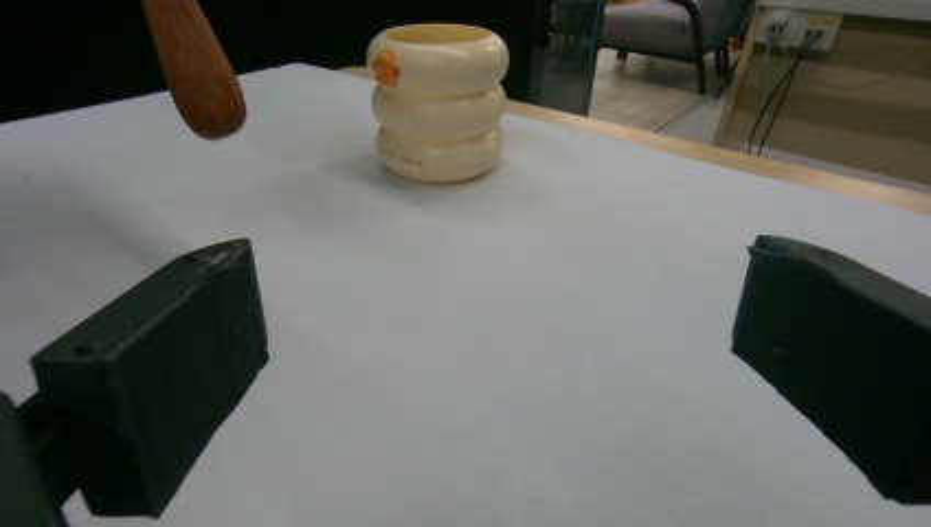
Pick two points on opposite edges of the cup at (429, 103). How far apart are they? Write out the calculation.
Real span ≈ 9.6 cm
Endpoints: (372, 103), (503, 103)
Span in the image = 503 - 372 = 131 px
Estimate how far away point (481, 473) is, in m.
0.175
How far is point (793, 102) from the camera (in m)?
1.278
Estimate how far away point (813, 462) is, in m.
0.179
